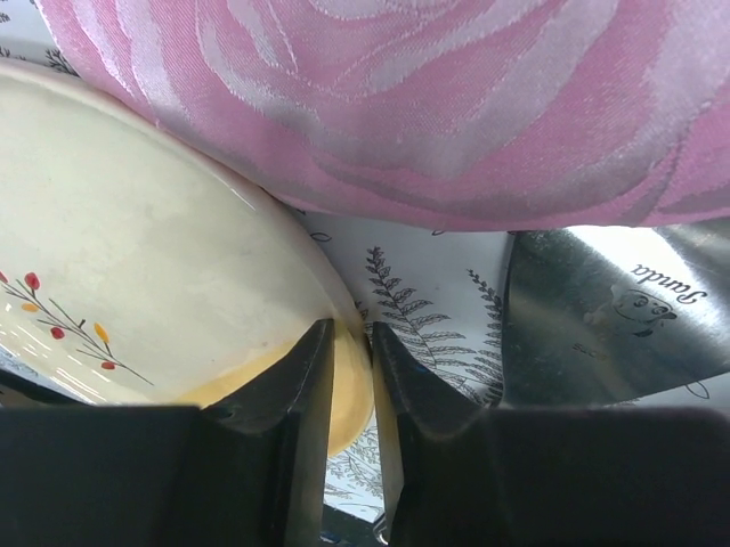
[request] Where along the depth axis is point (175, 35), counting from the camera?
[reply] about 8.8 cm
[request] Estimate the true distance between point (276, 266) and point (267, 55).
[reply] about 6.6 cm
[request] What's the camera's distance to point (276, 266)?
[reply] about 13.6 cm
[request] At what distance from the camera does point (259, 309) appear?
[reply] about 15.4 cm
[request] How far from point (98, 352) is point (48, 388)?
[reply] about 12.8 cm
